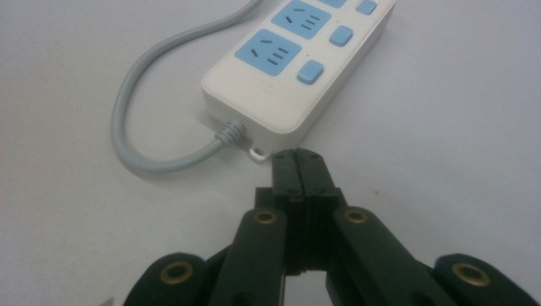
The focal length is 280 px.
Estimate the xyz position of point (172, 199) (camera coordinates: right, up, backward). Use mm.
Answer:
(-59, -28, -168)

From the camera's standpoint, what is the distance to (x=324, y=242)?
81 millimetres

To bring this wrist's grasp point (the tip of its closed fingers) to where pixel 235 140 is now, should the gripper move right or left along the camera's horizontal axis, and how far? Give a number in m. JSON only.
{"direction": "left", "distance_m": 0.030}

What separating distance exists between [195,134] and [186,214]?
2.18 inches

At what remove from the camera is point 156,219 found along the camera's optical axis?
0.162 m

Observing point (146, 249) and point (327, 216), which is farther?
point (146, 249)

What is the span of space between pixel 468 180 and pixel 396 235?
0.066 m

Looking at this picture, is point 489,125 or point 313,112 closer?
point 313,112

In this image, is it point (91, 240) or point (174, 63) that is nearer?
point (91, 240)

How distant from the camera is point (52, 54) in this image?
220mm

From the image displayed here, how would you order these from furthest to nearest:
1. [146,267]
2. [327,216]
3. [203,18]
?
1. [203,18]
2. [146,267]
3. [327,216]

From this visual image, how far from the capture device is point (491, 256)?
158 millimetres

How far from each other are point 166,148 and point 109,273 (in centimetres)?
7.9

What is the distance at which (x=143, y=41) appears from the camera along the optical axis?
229 millimetres

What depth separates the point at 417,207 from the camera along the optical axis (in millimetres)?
170

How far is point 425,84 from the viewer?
0.707 ft

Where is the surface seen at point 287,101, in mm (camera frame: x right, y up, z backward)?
(11, 31, -168)

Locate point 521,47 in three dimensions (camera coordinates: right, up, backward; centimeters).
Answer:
(21.6, 9.0, -23.7)

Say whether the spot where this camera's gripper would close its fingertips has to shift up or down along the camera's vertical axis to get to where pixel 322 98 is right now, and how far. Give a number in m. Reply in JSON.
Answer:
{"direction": "up", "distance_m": 0.040}

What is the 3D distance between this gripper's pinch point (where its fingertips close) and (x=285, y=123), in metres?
0.054

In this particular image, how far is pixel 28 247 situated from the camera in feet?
0.505

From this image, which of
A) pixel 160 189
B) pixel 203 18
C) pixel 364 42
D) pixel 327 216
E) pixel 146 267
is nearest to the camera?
pixel 327 216

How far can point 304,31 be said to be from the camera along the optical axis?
0.196 metres

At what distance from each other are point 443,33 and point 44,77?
1.083ft

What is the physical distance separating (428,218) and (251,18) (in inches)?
8.26

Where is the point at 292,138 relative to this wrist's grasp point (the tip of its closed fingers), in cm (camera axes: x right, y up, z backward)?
(0.5, 1.5, -5.4)

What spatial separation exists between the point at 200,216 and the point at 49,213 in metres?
0.090
